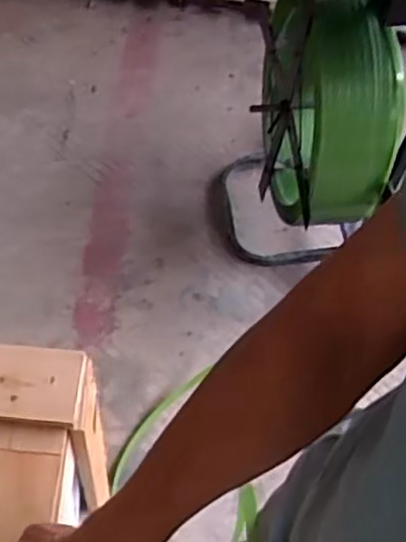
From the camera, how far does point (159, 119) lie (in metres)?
2.15

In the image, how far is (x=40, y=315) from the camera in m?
1.65

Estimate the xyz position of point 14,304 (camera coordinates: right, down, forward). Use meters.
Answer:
(-0.468, 0.085, 1.660)

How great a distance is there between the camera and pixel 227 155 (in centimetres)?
206.7

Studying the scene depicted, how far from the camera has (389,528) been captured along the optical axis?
0.35 metres

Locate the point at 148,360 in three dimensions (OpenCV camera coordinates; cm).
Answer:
(-13.3, 21.5, 163.0)

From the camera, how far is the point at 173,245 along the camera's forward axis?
6.064ft

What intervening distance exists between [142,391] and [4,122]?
96.2cm

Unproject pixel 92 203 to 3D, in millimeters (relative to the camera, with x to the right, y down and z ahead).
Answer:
(-308, -187, 1888)

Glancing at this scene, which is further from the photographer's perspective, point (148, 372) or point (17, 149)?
point (17, 149)

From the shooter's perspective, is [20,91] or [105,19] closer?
[20,91]

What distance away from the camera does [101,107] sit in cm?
214.7

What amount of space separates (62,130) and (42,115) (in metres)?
0.09

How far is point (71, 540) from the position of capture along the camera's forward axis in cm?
46.7

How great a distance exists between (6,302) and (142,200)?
49.7 cm

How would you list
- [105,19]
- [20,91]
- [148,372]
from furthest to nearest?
[105,19] → [20,91] → [148,372]

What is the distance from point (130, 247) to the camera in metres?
1.82

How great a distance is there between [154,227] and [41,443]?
4.118 feet

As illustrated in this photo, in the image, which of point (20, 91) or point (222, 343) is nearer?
point (222, 343)

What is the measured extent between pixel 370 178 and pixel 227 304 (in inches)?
19.79

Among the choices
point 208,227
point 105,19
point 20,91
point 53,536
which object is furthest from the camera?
point 105,19

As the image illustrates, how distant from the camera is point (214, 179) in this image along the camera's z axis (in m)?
1.97

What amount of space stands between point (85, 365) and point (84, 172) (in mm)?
1325
